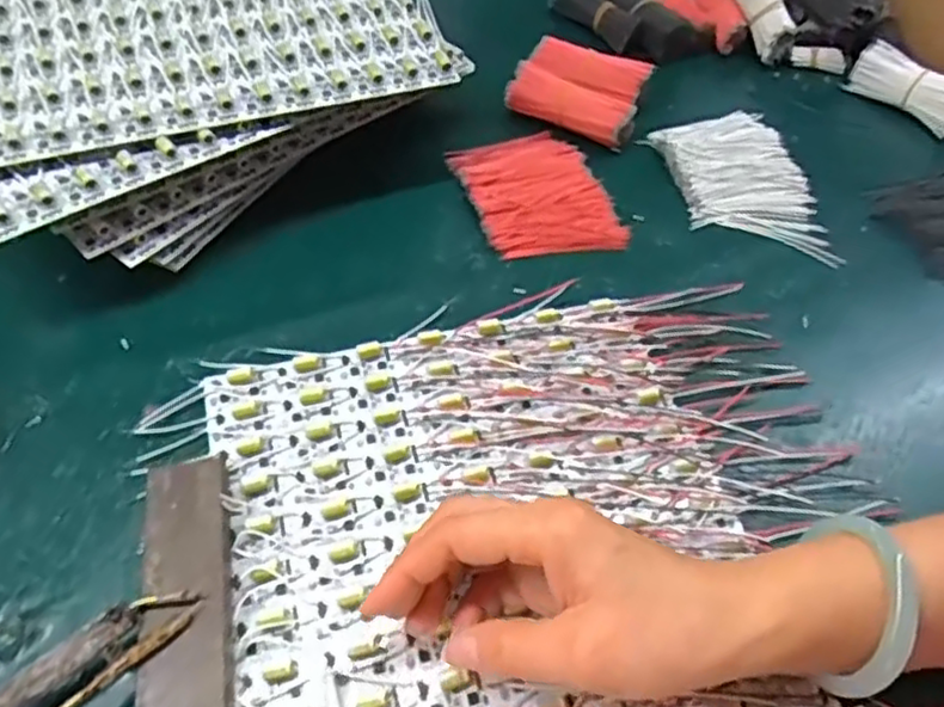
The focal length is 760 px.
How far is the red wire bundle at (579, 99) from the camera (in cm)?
56.8
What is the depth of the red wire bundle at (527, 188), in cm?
51.2
